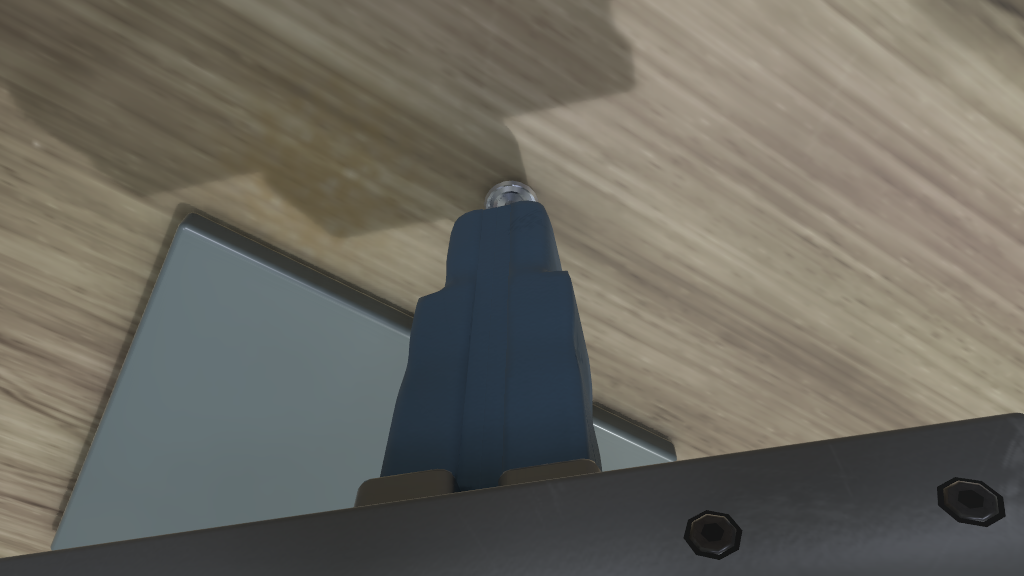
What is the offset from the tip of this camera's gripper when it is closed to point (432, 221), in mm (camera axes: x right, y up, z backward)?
(-19, 7, -17)

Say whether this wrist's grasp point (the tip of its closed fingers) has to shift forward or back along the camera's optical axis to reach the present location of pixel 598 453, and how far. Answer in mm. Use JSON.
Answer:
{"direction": "back", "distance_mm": 47}

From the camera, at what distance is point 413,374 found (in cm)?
10.8

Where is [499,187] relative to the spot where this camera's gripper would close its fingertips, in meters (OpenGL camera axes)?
(-0.002, 0.014, -0.010)

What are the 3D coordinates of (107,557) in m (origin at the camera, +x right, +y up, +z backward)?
(-0.043, -0.028, -0.074)

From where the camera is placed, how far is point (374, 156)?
16.2cm

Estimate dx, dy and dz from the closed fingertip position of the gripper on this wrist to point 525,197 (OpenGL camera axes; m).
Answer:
(0.004, 0.012, -0.011)

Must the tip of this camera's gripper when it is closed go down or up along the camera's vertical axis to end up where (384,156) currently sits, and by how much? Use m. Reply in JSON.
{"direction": "up", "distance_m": 0.021}

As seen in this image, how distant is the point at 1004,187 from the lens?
16.4 centimetres

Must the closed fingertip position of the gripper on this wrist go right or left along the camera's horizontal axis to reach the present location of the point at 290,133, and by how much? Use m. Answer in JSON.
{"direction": "left", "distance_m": 0.049}

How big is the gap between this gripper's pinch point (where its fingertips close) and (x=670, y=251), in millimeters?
45

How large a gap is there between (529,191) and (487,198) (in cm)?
1.0

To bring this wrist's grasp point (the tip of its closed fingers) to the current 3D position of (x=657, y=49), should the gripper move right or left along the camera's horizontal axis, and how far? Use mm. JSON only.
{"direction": "right", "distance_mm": 31}

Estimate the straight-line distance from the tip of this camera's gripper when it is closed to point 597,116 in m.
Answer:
0.035

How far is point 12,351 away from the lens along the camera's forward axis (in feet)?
0.646

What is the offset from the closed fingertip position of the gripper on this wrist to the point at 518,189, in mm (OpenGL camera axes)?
(2, 13, -10)

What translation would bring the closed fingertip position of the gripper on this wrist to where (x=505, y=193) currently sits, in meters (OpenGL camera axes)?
(-0.001, 0.013, -0.011)

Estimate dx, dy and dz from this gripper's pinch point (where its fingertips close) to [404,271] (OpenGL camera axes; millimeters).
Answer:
(-27, -5, -25)
